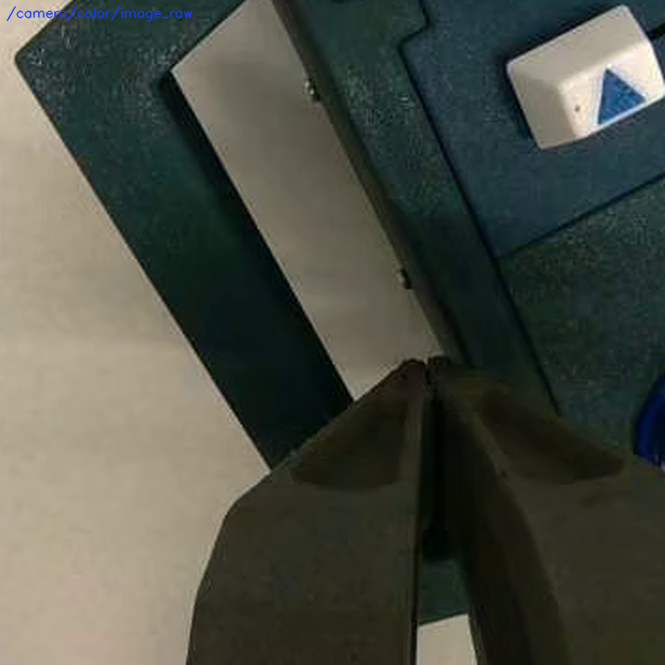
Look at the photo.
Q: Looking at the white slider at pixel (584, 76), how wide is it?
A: 19 mm.
